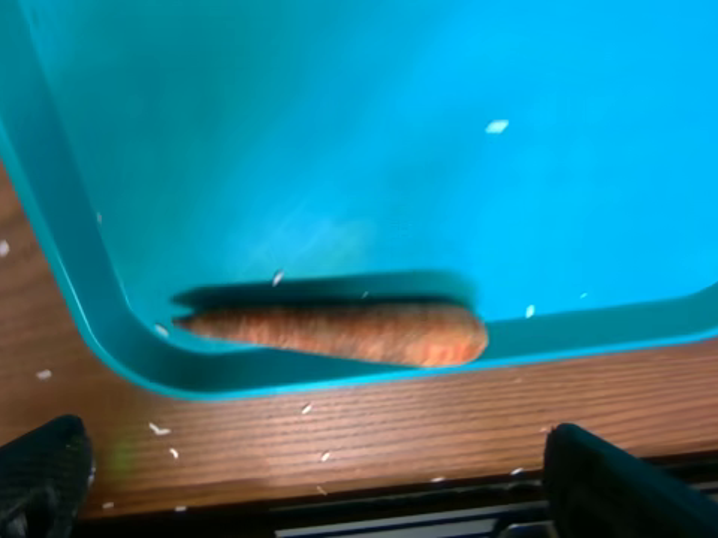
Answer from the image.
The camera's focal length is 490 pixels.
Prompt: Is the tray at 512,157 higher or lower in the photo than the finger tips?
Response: higher

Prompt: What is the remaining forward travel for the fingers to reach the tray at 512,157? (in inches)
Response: 4.2in

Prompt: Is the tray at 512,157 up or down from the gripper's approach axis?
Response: up

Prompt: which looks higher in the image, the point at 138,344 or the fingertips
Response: the point at 138,344

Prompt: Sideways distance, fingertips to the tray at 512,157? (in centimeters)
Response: right by 7.1cm

